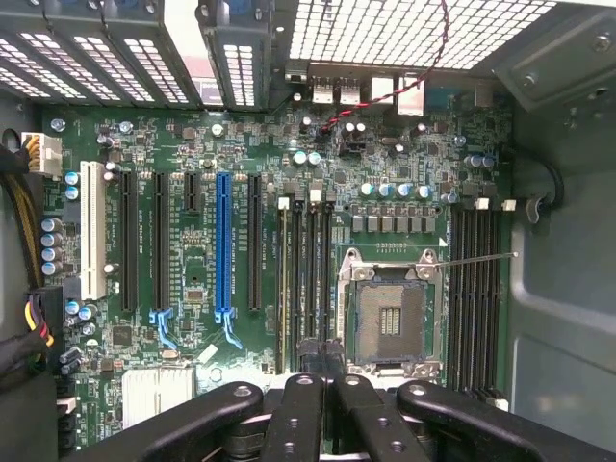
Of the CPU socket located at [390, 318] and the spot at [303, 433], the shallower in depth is the spot at [303, 433].
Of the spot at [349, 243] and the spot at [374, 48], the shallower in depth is the spot at [374, 48].
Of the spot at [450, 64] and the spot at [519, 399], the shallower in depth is the spot at [450, 64].
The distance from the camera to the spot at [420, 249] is 10.7 in.
